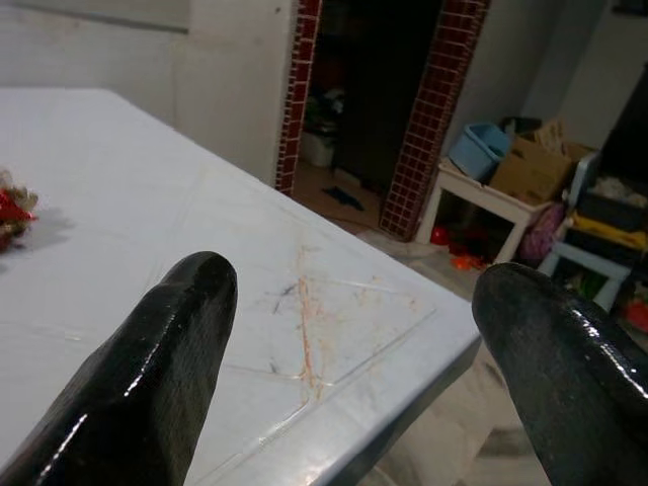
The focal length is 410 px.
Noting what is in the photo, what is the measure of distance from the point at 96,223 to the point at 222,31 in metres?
0.67

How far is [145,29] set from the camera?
2.606 ft

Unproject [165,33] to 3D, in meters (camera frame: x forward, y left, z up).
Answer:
(0.810, 0.323, 0.424)

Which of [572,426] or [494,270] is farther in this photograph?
[494,270]

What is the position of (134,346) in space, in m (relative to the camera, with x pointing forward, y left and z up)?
(0.062, 0.030, -0.015)

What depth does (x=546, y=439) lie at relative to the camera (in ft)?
0.25

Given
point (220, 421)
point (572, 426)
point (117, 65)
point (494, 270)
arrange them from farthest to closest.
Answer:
point (117, 65) → point (220, 421) → point (494, 270) → point (572, 426)

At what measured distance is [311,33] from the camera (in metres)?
0.98

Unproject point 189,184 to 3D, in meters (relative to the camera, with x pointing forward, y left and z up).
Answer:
(0.466, 0.157, 0.070)

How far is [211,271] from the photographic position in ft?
0.29

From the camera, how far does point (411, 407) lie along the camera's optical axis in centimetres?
25.4

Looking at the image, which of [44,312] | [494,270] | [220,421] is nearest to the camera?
[494,270]

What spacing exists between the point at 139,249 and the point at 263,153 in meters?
0.77

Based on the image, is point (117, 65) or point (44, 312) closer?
point (44, 312)

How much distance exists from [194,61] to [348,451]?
0.86 m

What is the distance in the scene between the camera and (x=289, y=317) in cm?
29.2

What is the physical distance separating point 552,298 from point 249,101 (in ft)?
3.25

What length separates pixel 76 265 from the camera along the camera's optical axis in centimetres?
30.7

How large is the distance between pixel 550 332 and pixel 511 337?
13 millimetres

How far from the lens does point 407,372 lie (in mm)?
264

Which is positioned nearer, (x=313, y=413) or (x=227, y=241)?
(x=313, y=413)

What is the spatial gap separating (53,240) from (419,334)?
11.78 inches

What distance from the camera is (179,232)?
0.37 m
